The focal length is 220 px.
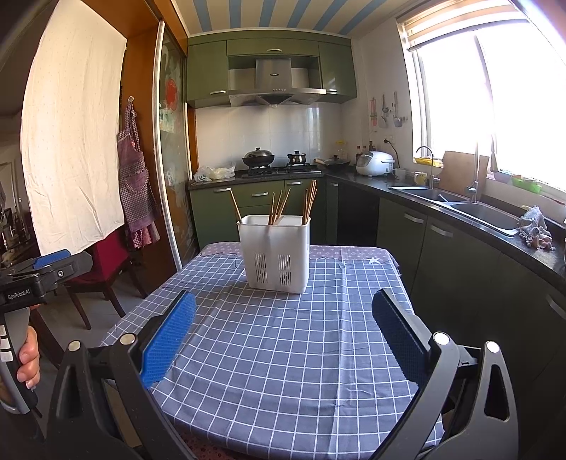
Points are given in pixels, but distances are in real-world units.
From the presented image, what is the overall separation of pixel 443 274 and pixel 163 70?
2114mm

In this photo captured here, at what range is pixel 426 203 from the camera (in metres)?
0.823

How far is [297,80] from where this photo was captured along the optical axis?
2064 mm

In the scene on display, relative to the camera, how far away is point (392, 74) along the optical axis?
4.411 feet

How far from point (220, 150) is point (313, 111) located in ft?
3.807

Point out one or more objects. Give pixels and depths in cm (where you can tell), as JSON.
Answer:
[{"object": "chopsticks", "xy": [279, 212]}, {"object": "white holder", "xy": [274, 256], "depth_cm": 43.7}]

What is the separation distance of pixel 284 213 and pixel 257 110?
1.212 meters

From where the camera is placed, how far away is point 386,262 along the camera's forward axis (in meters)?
0.552

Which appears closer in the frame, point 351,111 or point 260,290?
point 260,290

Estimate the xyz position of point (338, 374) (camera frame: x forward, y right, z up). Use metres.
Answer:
(0.260, 0.083, -0.204)

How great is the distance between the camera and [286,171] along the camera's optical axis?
2.041m

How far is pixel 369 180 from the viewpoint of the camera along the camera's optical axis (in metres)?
1.454

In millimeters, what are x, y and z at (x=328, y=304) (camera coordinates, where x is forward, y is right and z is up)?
(415, 95, -143)

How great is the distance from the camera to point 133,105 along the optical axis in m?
1.041

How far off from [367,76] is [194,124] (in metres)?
1.921

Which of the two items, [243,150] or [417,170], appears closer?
[417,170]

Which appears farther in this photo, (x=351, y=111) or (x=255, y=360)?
(x=351, y=111)

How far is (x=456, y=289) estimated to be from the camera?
24.81 inches
